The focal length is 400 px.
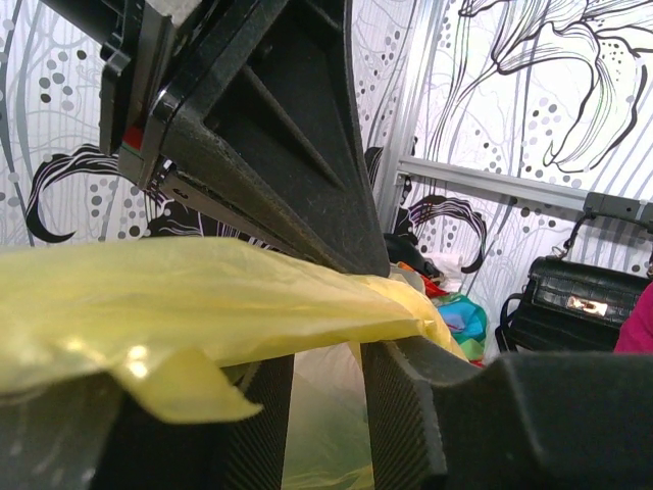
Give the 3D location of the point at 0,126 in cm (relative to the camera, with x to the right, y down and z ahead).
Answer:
(-35.9, -13.7, 42.9)

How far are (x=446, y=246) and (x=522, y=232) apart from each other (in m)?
0.14

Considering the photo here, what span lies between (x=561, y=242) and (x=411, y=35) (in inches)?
18.52

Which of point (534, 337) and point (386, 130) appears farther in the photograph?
point (386, 130)

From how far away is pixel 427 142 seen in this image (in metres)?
0.77

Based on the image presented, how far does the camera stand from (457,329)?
2.057 feet

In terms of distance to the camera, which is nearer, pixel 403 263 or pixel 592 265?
pixel 592 265

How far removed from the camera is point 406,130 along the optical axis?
787 millimetres

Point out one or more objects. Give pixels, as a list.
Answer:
- bag [184,296]

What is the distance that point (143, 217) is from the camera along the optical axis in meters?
0.56

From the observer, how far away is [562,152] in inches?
23.24

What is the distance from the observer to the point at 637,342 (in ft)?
1.45

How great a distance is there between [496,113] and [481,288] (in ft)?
0.98

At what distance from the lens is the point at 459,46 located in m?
0.70

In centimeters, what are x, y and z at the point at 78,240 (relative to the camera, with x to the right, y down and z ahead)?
(-32.8, -1.3, 51.5)

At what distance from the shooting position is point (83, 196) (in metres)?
0.50

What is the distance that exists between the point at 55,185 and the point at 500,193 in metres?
0.65

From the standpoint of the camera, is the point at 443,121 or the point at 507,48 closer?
the point at 507,48
